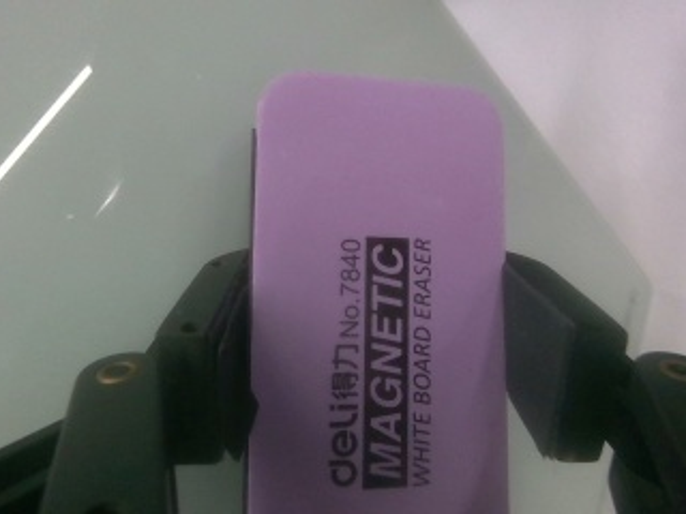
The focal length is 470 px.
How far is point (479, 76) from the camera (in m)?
0.376
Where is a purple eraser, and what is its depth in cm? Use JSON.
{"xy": [378, 437], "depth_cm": 7.8}
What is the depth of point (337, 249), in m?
0.079
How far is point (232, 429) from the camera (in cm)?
7.3
